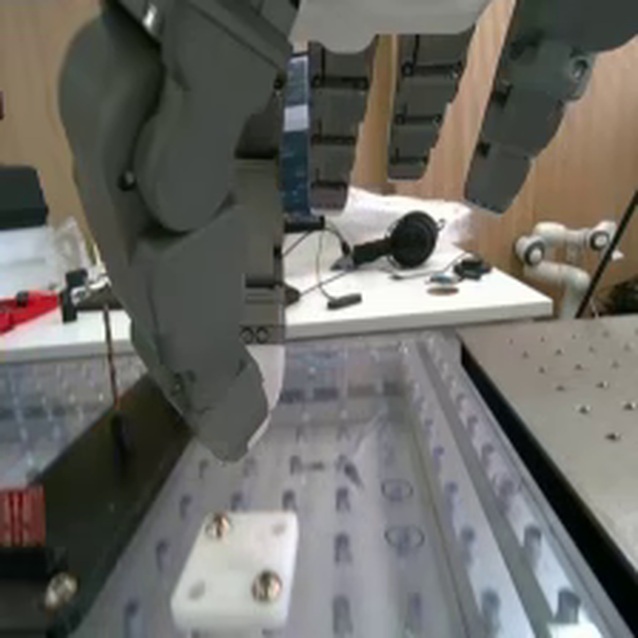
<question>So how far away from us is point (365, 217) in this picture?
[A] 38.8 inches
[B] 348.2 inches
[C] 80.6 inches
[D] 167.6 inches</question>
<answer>[A]</answer>
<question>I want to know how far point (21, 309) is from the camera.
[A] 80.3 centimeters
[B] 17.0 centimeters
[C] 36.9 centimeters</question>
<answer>[A]</answer>
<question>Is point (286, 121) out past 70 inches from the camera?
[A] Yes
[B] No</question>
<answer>[B]</answer>
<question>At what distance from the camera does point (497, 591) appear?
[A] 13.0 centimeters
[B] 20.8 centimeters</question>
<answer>[A]</answer>
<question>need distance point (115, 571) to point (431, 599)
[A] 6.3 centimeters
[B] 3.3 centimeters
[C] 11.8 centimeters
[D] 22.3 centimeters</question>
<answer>[C]</answer>
